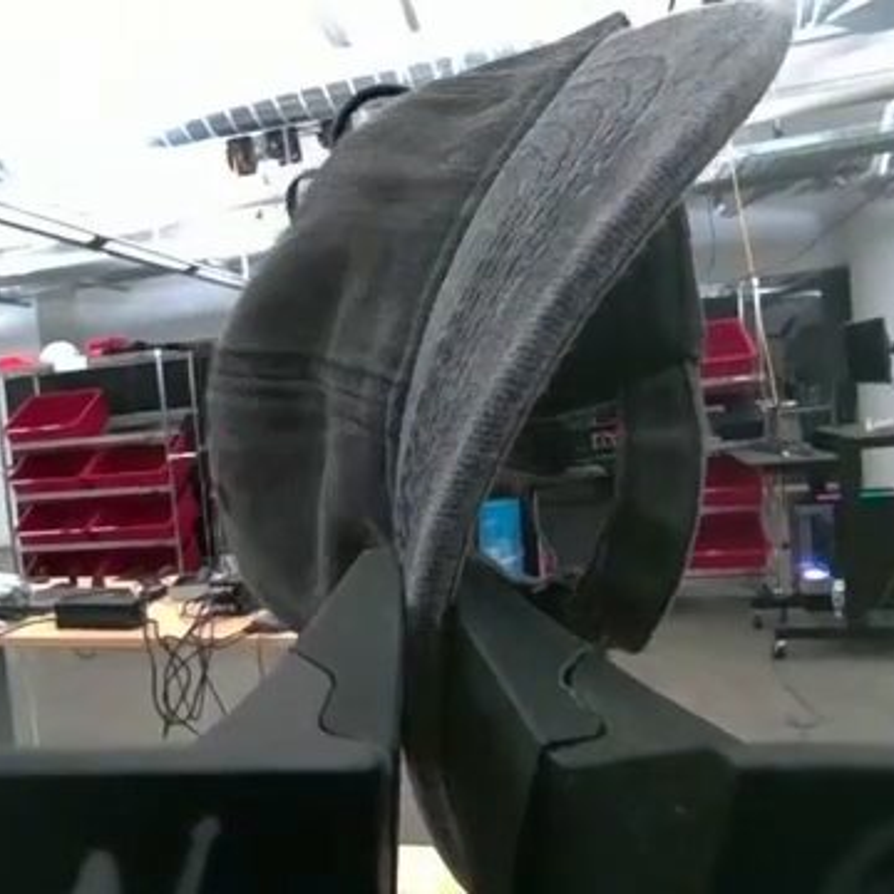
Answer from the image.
The gap from the gripper tips to the cap @ (418,584) is around two centimetres.
